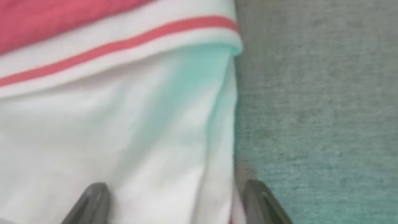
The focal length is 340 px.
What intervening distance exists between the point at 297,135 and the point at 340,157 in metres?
0.014

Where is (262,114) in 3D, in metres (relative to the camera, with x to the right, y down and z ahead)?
(0.020, 0.001, 0.109)

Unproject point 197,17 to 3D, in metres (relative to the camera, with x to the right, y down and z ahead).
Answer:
(-0.001, -0.028, 0.106)

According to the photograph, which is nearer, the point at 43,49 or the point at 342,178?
the point at 342,178

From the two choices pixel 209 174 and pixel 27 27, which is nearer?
pixel 209 174

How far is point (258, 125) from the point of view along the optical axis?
0.108 metres

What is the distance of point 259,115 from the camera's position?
109 millimetres

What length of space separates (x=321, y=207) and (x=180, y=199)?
0.040 m

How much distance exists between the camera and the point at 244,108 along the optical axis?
11.1cm

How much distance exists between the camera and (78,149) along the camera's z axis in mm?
106

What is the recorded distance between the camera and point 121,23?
11.4 cm

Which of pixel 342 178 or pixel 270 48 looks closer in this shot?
pixel 342 178

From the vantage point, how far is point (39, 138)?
10.8 centimetres

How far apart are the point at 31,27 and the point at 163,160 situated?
2.72 inches

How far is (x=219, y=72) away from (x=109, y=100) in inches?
1.41

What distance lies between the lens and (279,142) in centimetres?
10.4

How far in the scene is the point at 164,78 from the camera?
4.16 inches

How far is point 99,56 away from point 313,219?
0.082 metres

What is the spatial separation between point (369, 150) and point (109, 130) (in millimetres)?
78

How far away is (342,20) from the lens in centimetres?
12.4

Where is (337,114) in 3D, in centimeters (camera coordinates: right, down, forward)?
(4.2, 0.1, 10.7)
